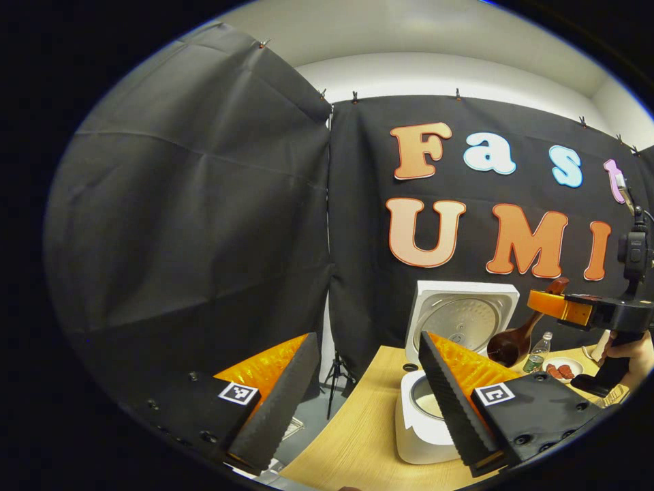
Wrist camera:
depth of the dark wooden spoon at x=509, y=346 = 21 centimeters.
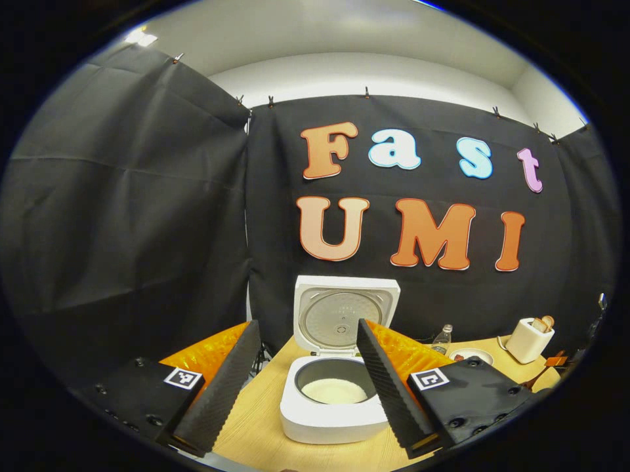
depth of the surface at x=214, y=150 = 81 centimeters.
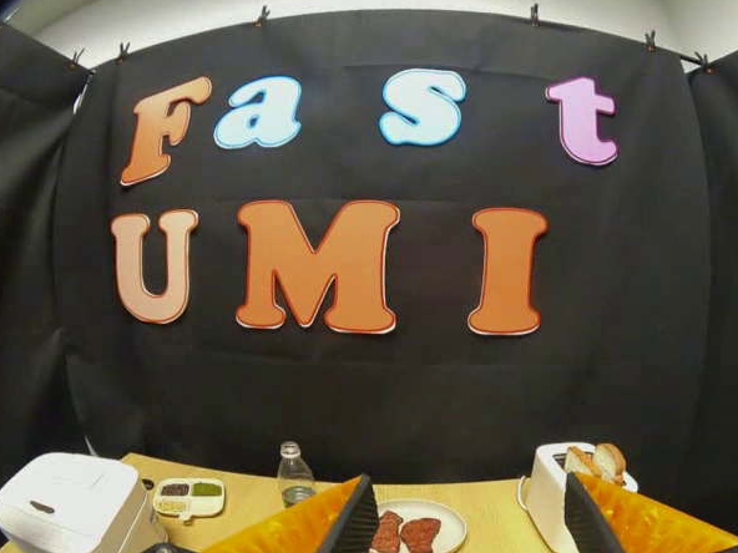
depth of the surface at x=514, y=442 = 81 centimeters.
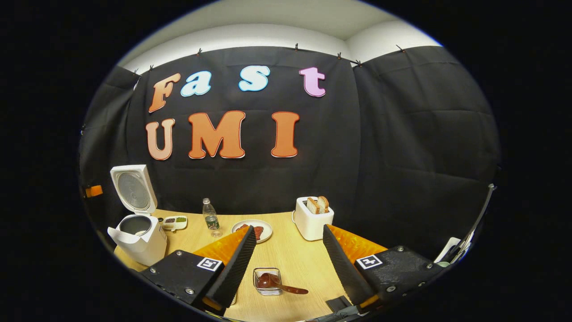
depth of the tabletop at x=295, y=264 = 39 centimeters.
